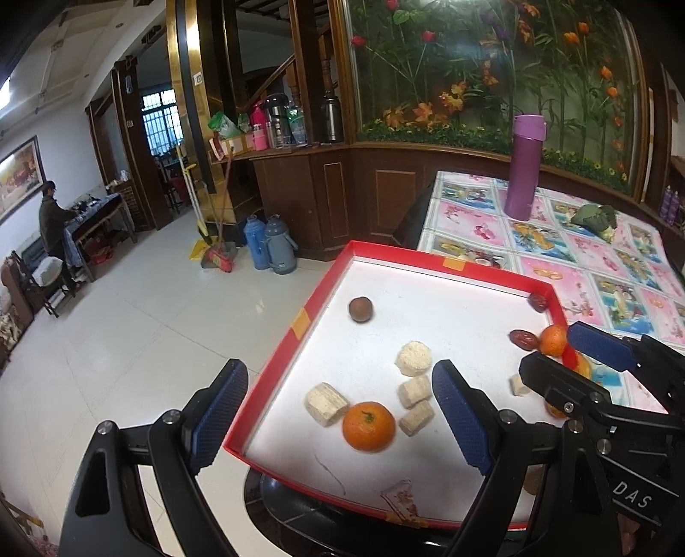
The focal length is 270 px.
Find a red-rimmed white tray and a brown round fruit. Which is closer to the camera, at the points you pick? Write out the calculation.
Red-rimmed white tray: pixel (428, 259), depth ~ 29.4 cm
Brown round fruit: pixel (361, 309), depth ~ 24.1 cm
Compare the depths: 24.1 < 29.4
Answer: brown round fruit
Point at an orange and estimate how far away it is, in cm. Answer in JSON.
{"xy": [367, 426], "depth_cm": 14.7}
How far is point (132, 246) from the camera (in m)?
2.497
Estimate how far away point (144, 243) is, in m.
2.474
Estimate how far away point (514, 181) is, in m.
0.402
